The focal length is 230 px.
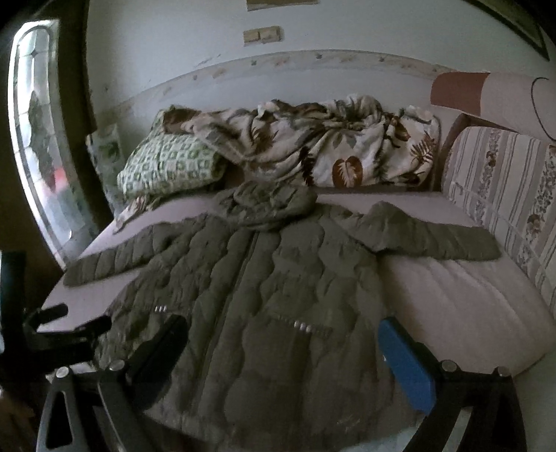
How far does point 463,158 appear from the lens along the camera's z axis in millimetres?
596

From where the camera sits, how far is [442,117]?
69.3 centimetres

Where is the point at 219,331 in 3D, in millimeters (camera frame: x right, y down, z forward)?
(-89, 158, 312)

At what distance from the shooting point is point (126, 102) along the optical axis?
3.206 ft

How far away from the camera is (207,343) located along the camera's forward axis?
0.292 m

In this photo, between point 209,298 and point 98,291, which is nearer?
point 209,298

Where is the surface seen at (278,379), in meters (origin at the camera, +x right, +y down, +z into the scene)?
(0.000, 0.189, 0.238)

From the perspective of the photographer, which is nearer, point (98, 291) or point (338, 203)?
point (98, 291)

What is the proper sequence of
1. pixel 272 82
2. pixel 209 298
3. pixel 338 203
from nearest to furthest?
pixel 209 298
pixel 338 203
pixel 272 82

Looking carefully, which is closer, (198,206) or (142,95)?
(198,206)

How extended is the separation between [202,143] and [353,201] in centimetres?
57.5

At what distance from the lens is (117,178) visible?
89.7cm

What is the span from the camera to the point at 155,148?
823mm

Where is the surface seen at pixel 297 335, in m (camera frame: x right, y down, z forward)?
(0.027, 0.151, 0.292)

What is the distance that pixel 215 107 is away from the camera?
0.980m

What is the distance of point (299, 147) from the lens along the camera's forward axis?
0.784 meters

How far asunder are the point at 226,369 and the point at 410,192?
0.825 m

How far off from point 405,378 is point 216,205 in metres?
0.615

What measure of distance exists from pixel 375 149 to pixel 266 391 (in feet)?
2.565

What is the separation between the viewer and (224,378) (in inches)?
9.57

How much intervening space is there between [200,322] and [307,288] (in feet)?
0.613

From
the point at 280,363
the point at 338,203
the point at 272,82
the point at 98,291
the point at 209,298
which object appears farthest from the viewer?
the point at 272,82

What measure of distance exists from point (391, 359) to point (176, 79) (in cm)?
130.7
